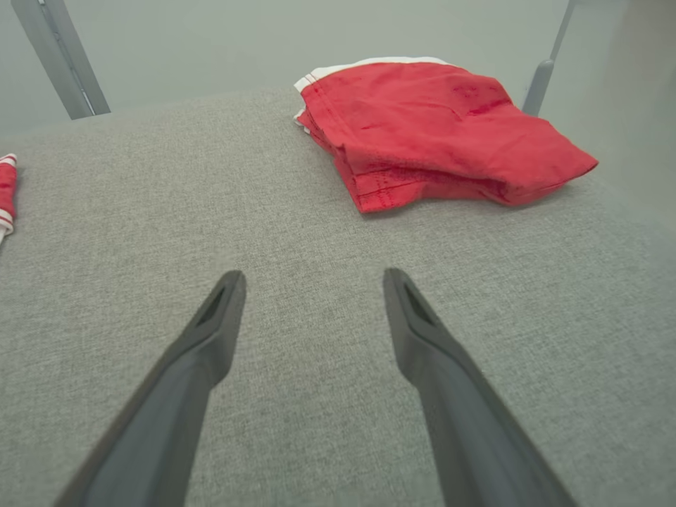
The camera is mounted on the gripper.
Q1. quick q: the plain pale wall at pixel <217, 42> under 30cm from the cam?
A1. no

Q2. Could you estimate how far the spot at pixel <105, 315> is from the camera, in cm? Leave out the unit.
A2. 16.0

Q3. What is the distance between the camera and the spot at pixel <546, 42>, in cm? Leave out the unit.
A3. 79.8

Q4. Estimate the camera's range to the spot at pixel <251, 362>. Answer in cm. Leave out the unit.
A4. 15.2

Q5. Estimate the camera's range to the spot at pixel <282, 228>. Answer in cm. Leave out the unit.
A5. 20.6

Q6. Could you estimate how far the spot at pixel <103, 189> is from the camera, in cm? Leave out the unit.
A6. 22.7

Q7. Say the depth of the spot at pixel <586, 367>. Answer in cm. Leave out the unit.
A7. 16.2

